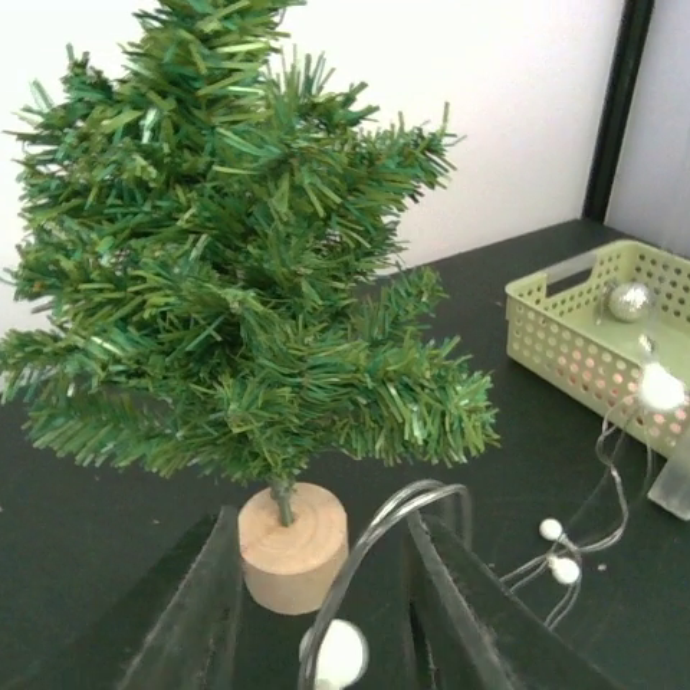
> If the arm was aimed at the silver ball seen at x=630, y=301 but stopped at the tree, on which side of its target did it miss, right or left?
Left
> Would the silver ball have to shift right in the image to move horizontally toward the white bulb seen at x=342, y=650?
No
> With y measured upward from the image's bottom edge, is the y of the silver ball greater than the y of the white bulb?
Yes
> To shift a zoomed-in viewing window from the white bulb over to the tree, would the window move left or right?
Left
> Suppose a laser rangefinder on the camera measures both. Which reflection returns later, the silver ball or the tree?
The silver ball
